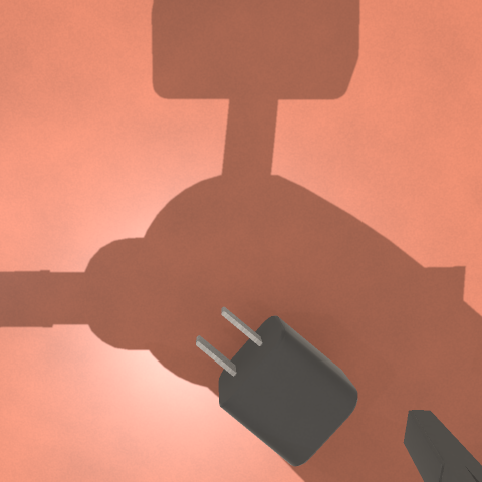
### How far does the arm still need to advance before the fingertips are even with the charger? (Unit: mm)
Projected onto the approach axis, the distance from the fingertips to the charger comes to 22mm.

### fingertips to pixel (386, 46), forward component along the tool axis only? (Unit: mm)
Ignoring sideways offset, pixel (386, 46) is ahead of the fingertips along the gripper's axis by 74mm.

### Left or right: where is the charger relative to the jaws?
Relative to the gripper, the charger is on the right.

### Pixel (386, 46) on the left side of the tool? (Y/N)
N.

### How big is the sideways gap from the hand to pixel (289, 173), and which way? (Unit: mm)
Laterally, pixel (289, 173) lies away from the gripper tips by 31mm to the right.

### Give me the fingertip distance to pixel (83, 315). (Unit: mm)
Distance from the claw tips to pixel (83, 315) is estimated at 66mm.

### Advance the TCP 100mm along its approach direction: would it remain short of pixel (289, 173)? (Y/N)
N.

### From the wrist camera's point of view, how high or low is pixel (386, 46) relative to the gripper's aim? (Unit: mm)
In the gripper frame, pixel (386, 46)'s up/down displacement from the approach line is 89mm up.

